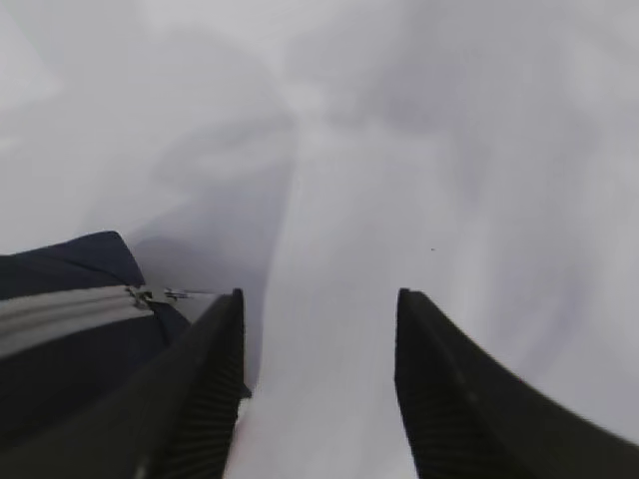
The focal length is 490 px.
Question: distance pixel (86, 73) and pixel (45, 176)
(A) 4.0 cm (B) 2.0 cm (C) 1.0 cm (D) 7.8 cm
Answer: (D)

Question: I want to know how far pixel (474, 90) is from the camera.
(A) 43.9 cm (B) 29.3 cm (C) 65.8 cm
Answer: (B)

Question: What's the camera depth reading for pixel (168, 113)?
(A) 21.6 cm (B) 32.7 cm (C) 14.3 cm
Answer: (B)

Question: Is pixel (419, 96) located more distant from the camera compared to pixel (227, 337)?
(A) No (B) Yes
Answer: (B)

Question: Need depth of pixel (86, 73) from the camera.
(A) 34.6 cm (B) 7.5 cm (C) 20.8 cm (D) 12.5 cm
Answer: (A)

